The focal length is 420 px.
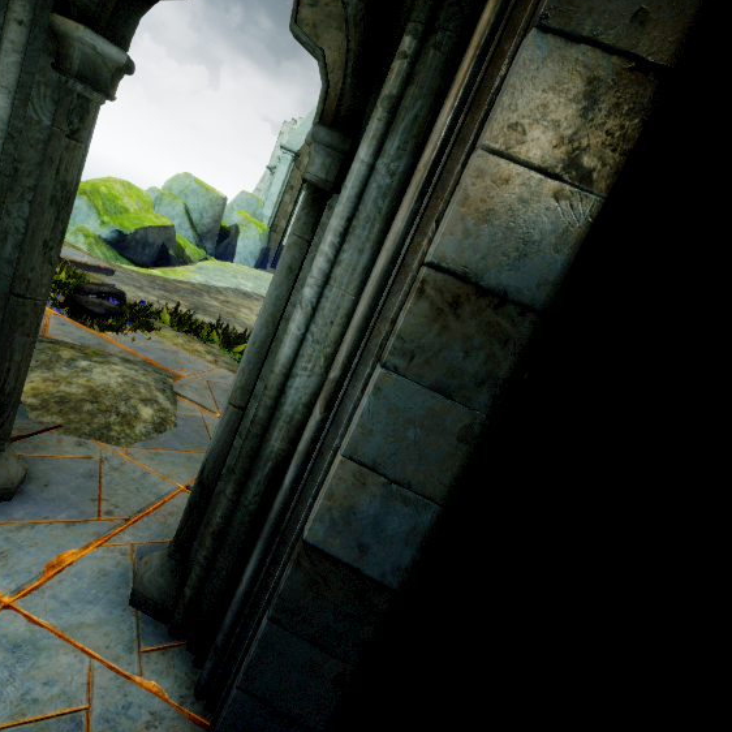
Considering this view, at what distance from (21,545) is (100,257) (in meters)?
9.59

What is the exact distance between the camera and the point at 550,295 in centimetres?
110

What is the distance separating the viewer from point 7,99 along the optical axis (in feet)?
5.68

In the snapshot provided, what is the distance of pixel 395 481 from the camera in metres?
1.26

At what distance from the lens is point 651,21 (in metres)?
0.96

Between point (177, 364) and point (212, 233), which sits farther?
point (212, 233)

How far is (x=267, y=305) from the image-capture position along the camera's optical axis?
173 cm

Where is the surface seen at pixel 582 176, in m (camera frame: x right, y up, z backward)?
(0.56, 0.49, -1.04)

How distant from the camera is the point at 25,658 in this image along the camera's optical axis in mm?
1643

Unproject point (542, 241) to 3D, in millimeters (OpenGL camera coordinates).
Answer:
(470, 330, -1080)

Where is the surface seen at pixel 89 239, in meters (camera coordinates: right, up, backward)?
(-6.26, 2.90, -9.72)

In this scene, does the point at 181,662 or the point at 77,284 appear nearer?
the point at 181,662

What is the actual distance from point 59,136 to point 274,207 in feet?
66.2

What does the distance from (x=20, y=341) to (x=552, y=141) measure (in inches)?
94.2

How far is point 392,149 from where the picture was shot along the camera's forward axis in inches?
55.1

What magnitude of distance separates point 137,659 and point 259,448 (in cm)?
102

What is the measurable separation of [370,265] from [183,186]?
1766cm

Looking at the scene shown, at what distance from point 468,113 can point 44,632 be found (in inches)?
96.9

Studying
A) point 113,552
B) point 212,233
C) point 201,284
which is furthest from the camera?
point 212,233

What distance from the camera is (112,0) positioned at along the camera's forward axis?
5.56 ft

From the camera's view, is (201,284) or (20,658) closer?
(20,658)

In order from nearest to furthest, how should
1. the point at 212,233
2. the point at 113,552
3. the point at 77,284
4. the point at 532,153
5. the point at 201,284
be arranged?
1. the point at 532,153
2. the point at 113,552
3. the point at 77,284
4. the point at 201,284
5. the point at 212,233

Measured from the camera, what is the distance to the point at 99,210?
10.4m
